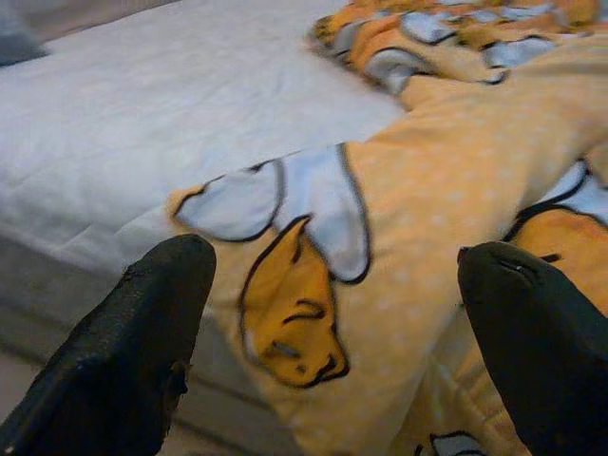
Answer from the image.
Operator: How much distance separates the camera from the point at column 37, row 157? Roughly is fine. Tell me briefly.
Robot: Roughly 0.54 meters.
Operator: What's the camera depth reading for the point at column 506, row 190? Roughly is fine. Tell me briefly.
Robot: Roughly 0.30 meters from the viewpoint.
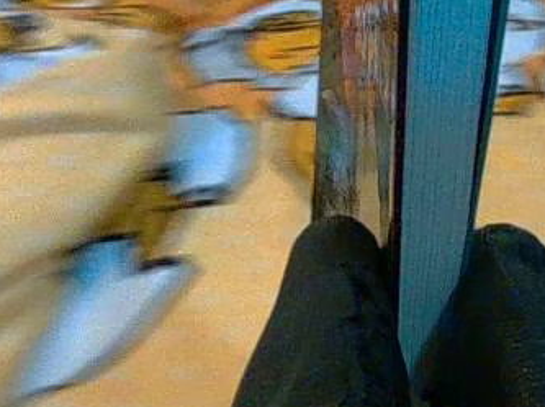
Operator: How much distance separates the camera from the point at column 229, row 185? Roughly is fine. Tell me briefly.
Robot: Roughly 0.39 meters.
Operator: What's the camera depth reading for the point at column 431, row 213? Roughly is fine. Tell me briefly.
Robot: Roughly 0.07 meters from the viewpoint.
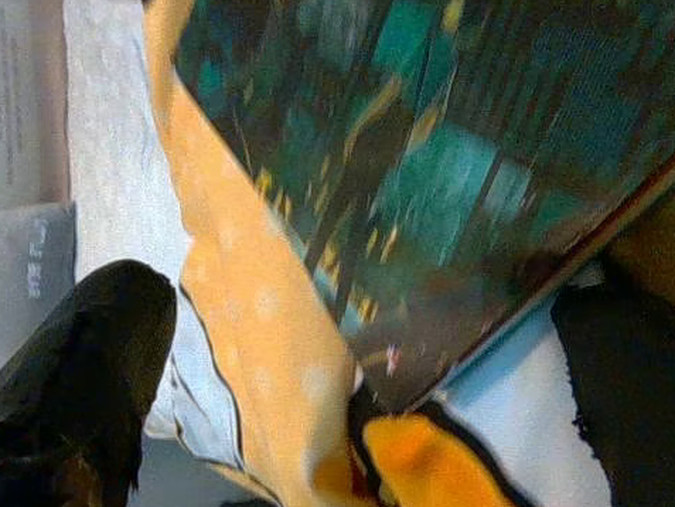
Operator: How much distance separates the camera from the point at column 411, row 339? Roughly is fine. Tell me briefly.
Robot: Roughly 0.13 meters.
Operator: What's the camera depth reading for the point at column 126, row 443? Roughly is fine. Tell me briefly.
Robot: Roughly 0.07 meters from the viewpoint.
